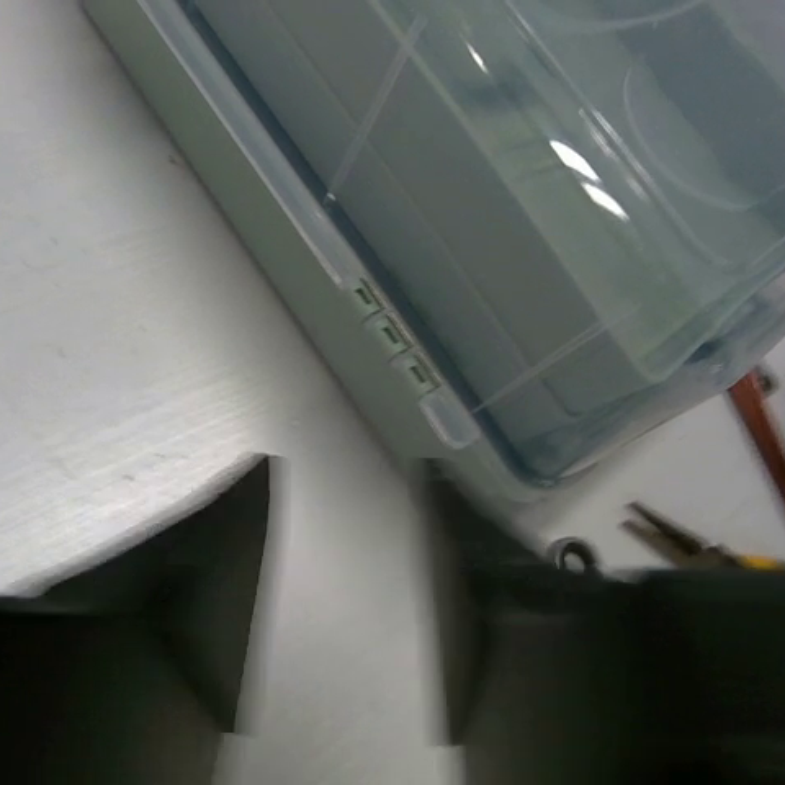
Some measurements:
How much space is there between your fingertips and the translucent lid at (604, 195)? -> 12.4 centimetres
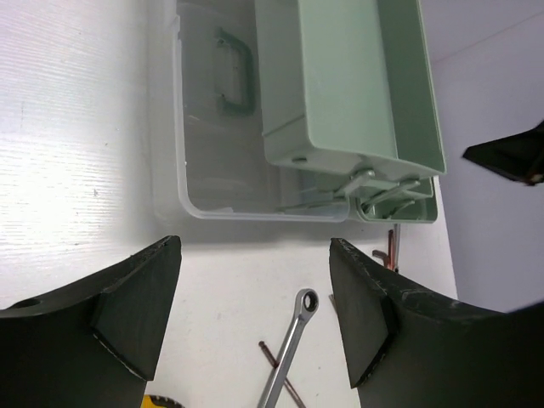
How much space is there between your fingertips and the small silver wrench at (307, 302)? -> 36.1 centimetres
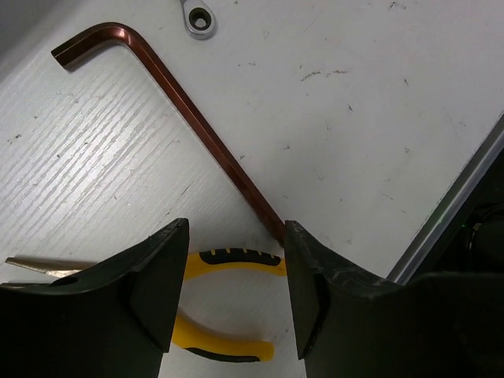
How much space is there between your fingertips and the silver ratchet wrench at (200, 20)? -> 13.2 centimetres
